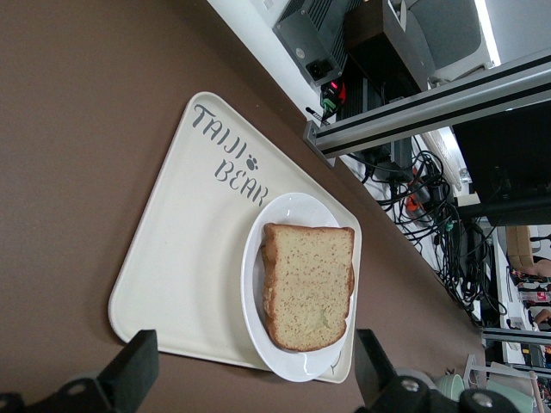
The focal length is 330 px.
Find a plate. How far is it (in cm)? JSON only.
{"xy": [295, 208], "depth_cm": 43.4}
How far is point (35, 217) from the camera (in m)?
0.233
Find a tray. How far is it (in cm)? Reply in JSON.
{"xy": [176, 286], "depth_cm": 31.0}
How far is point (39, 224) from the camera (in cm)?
23.4
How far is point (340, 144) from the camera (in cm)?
51.2
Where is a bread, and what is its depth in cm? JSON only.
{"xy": [308, 281], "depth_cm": 38.6}
